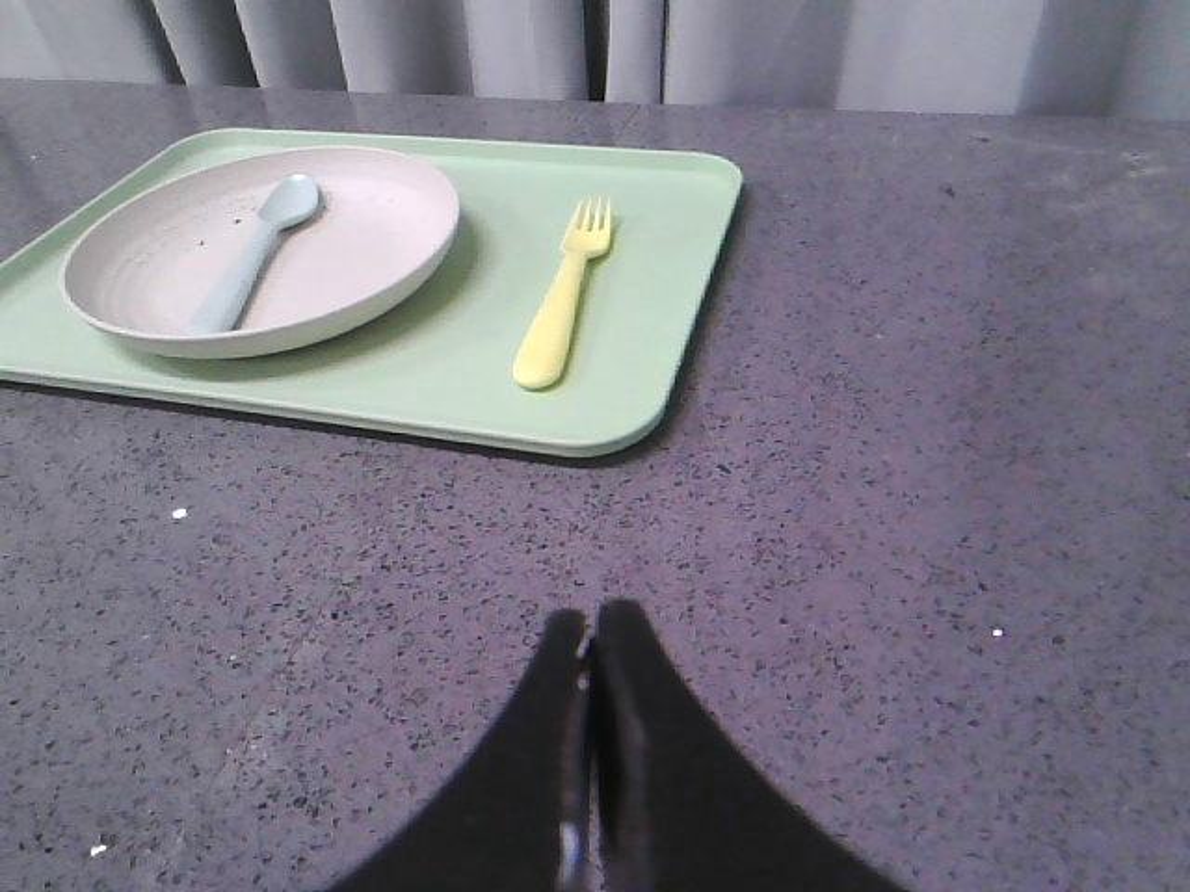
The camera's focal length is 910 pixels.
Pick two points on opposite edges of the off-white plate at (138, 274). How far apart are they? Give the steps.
True size ≈ 18.9 cm
Edges: (70, 303), (458, 206)
Size in pixels = √((458 − 70)² + (303 − 206)²) = 400 px
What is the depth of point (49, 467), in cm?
38.1
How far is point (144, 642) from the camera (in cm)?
30.9
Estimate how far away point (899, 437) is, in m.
0.361
